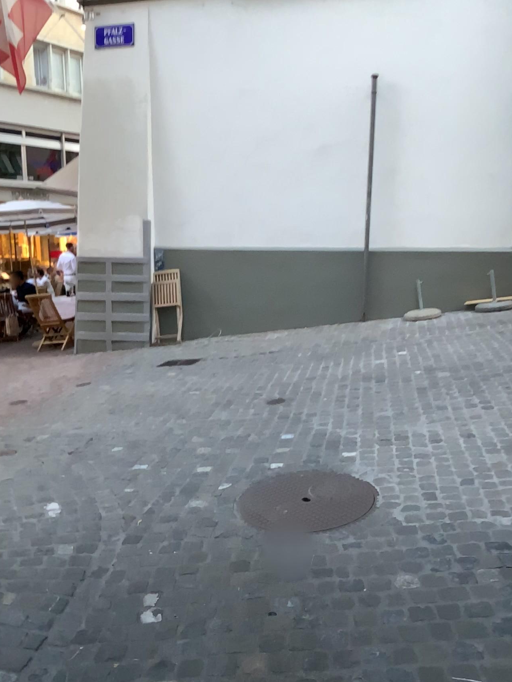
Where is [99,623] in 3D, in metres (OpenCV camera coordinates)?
(-0.56, 1.02, 2.31)

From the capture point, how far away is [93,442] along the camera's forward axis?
4.41 meters

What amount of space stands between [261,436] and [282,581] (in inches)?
69.8

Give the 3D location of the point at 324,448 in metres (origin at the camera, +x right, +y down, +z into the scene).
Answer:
(0.42, 0.66, 3.86)

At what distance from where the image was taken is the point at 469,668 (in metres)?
1.91

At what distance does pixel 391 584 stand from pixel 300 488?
3.31 ft

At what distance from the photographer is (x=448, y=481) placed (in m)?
3.18

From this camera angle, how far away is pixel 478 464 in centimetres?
335

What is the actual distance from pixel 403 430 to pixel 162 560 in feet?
6.10

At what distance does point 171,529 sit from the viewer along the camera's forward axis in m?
2.99

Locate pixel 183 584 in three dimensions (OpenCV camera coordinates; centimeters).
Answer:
(-28, 96, 252)

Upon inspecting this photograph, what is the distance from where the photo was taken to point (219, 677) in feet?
6.50

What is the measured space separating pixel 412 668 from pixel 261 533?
107 centimetres

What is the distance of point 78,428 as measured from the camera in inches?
190

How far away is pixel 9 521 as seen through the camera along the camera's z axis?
3114mm

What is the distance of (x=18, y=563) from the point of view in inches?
107

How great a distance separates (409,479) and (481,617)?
45.7 inches
